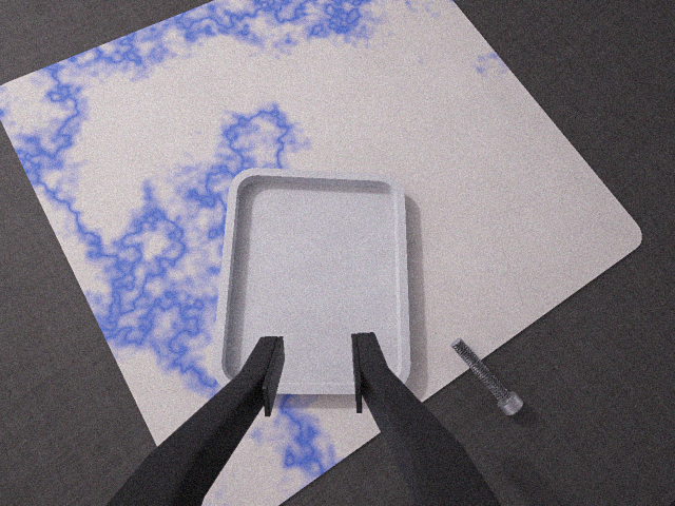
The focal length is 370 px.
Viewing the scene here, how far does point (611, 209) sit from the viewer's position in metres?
0.256

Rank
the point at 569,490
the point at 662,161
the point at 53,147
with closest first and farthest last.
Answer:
the point at 569,490
the point at 53,147
the point at 662,161

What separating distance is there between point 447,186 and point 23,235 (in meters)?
0.265

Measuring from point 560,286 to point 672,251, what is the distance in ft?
0.290

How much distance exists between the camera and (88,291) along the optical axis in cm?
21.6

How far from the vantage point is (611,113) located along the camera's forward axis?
27.9 cm

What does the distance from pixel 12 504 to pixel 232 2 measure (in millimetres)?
336

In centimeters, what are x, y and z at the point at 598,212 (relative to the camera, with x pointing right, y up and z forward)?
(17.8, 2.8, 25.5)

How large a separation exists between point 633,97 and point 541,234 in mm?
144

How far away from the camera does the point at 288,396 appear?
0.687 feet

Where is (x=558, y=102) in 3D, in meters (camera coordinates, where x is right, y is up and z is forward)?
(0.164, 0.112, 0.277)

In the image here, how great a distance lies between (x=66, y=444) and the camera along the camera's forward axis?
0.197 m

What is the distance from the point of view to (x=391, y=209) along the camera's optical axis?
0.240 metres

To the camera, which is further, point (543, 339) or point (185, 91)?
point (185, 91)

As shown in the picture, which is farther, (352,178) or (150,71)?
(150,71)

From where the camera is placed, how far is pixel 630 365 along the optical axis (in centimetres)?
23.0

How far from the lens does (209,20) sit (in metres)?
0.271
